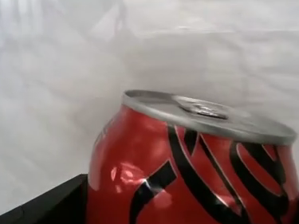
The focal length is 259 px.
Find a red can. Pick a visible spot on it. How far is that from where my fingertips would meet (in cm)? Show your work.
Where the fingertips would meet: pixel (172, 184), depth ≈ 11.0 cm
Red can: pixel (190, 197), depth ≈ 7.2 cm
Forward = object depth - fingertip depth = 7.2 - 11.0 = -3.8 cm
Right of the fingertips ≈ 0.2 cm
Down from the fingertips ≈ -0.3 cm
Straight-line distance = sqrt(forward^2 + right^2 + down^2) = sqrt((-3.8)^2 + 0.2^2 + (-0.3)^2) = 3.8 cm
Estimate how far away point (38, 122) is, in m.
0.128
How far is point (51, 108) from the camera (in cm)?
12.6
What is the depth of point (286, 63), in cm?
11.3
